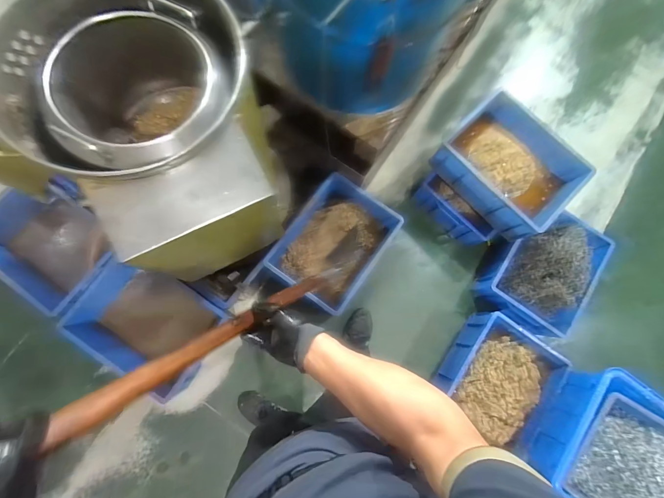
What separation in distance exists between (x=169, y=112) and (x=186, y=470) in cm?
125.6

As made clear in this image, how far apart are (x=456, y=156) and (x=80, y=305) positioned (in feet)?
4.743

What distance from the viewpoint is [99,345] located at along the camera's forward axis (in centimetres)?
117.4

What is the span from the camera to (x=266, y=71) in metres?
1.156

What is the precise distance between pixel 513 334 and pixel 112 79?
1537 mm

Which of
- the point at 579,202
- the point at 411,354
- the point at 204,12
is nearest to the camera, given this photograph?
the point at 204,12

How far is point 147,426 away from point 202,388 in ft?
0.767

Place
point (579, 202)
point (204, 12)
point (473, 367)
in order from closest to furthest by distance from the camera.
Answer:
point (204, 12), point (473, 367), point (579, 202)

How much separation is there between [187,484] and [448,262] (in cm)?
135.7

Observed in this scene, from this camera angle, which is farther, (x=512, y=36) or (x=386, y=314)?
(x=512, y=36)

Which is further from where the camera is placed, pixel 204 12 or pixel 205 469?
pixel 205 469

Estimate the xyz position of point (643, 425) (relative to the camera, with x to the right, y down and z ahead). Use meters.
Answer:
(0.992, 0.562, 0.993)

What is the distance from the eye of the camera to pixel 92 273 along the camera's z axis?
3.729ft

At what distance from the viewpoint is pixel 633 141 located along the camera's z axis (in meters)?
1.463

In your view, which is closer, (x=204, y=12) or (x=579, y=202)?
(x=204, y=12)

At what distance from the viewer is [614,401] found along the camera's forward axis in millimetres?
1042

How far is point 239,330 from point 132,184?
0.338 metres

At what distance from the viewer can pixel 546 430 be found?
1.116m

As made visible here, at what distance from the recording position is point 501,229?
1201mm

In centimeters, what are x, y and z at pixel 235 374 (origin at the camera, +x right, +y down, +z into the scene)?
(-39.1, 51.1, 126.9)

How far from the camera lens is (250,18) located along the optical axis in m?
1.088

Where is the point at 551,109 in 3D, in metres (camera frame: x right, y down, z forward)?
(1.070, -0.677, 1.520)

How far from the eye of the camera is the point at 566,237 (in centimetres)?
115.1
